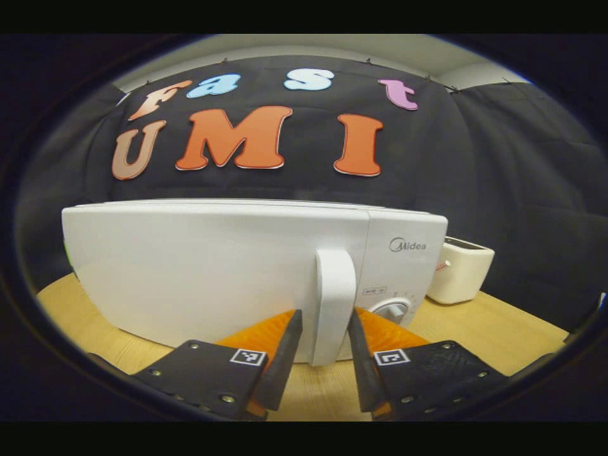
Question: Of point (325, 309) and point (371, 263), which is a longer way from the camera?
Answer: point (371, 263)

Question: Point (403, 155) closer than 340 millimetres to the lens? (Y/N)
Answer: N

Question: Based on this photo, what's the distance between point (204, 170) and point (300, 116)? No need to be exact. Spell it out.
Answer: three hundred fifty-six millimetres

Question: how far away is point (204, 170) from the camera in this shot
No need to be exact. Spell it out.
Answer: five hundred seventy-nine millimetres

